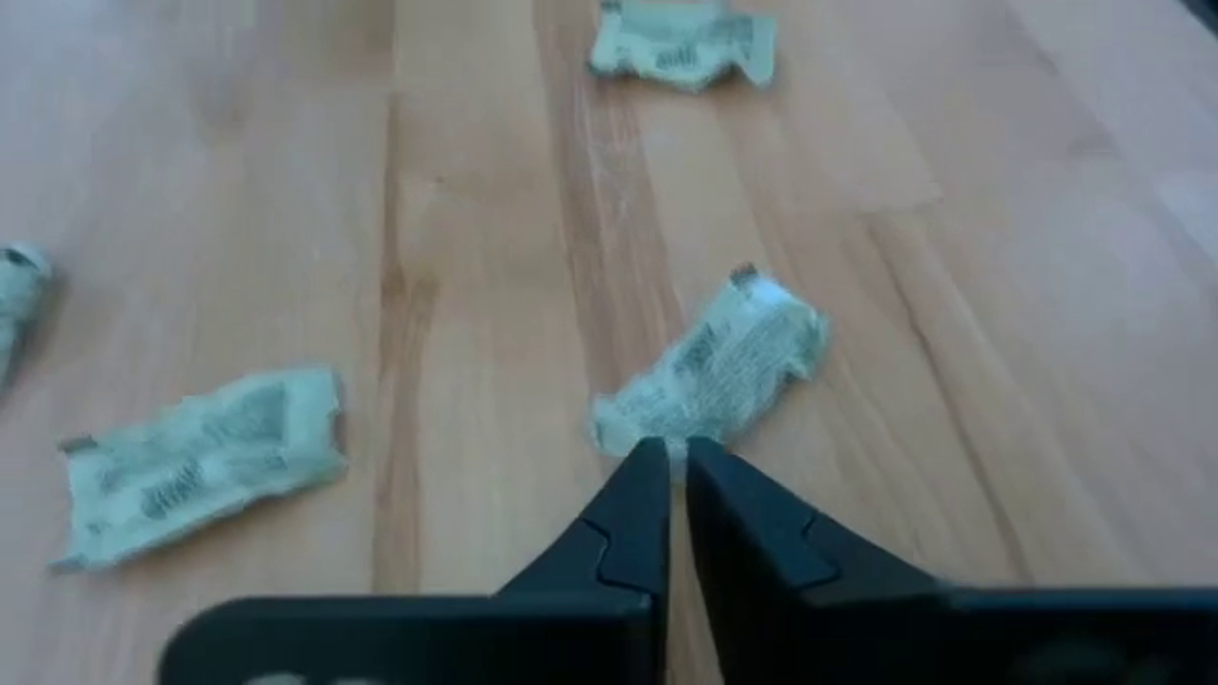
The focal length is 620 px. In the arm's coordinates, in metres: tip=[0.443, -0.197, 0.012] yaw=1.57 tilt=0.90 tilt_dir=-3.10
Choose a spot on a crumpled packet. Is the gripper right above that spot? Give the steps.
Crumpled packet: pixel (714, 368)
Where the gripper would land: (669, 482)
Error right in the image ~ 0.010 m
Error up in the image ~ 0.020 m
Image right, in the arm's axes = (cos(yaw), sin(yaw)) = (cos(1.57), sin(1.57)) = (0.001, 1.000)
Image up, in the arm's axes = (-sin(yaw), cos(yaw)) = (-1.000, 0.001)
Move = error right * image right + error up * image up = 0.010 * (0.001, 1.000) + 0.020 * (-1.000, 0.001) = (-0.020, 0.010) m
Target = tip + move = (0.443, -0.197) + (-0.020, 0.010) = (0.423, -0.187) m
Length of the move = sqrt((-0.020)**2 + 0.010**2) = 0.022 m
Lined up (within 0.02 m)? 0.022 >= 0.02, so no
